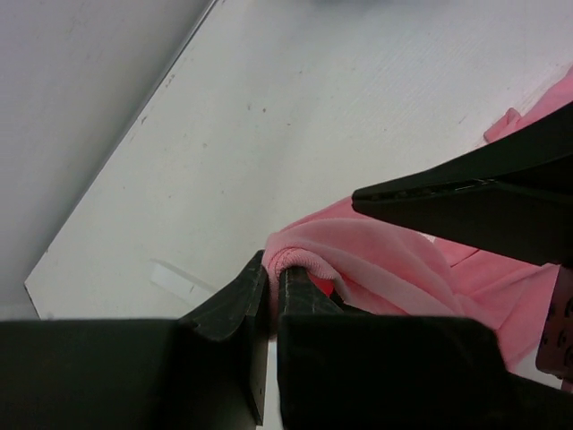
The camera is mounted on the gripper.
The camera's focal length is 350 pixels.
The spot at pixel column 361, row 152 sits 41.9 cm from the camera.
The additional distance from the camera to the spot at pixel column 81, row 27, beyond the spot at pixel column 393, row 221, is 37.3 cm.
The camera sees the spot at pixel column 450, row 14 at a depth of 39.5 cm.
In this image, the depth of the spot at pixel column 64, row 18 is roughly 49.7 cm.
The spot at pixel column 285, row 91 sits 47.9 cm from the camera.
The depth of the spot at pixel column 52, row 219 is 68.2 cm.
